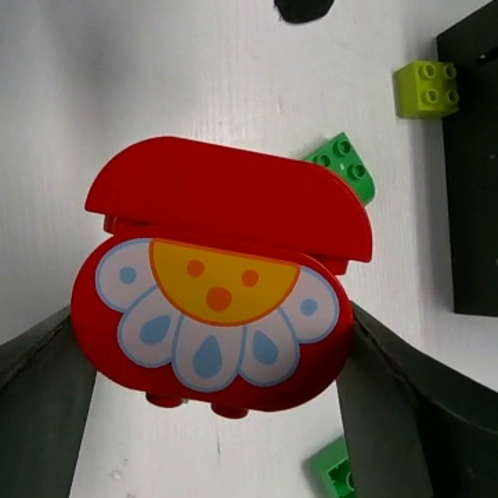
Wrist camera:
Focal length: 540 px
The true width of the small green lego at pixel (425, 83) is 3.6 cm.
